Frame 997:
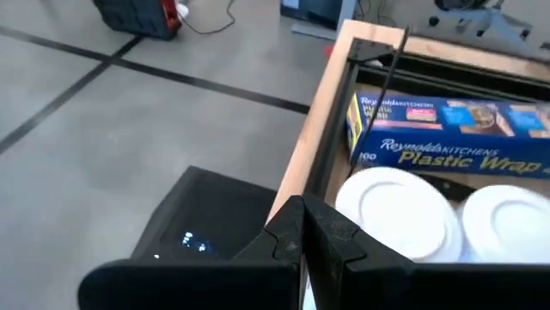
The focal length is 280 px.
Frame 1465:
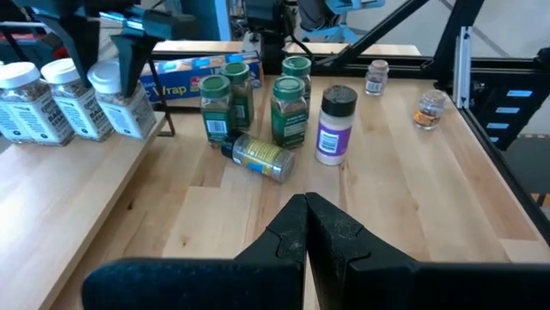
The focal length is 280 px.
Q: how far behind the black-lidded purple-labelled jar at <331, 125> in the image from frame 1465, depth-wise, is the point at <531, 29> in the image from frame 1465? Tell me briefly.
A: Something like 1.99 m.
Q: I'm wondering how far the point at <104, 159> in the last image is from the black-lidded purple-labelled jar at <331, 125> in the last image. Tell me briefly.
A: I get 0.31 m.
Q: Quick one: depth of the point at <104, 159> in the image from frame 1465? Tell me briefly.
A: Depth: 0.37 m.
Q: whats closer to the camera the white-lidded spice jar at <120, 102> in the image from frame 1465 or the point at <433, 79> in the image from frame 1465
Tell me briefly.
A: That would be the white-lidded spice jar at <120, 102> in the image from frame 1465.
